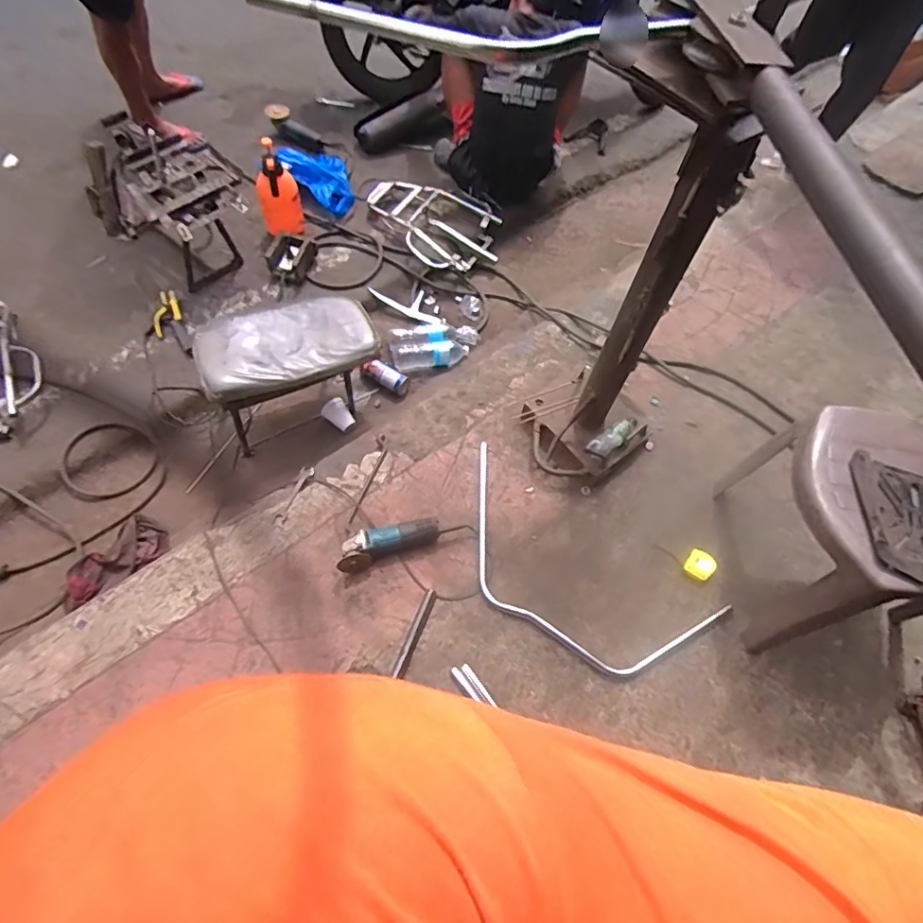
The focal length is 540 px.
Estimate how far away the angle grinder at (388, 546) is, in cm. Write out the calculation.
Edges: (336, 564), (438, 524)
Actual size ≈ 27.8 cm
Apparent size = √((438 − 336)² + (564 − 524)²) = 110 px
Distance from the camera = focal length × actual size / apparent size = 540 × 27.8 / 110 = 136.5 cm
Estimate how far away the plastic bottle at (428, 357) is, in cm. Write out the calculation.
Edges: (391, 360), (468, 352)
Actual size ≈ 26.6 cm
Apparent size = √((468 − 391)² + (360 − 352)²) = 77 px
Distance from the camera = focal length × actual size / apparent size = 540 × 26.6 / 77 = 186.5 cm
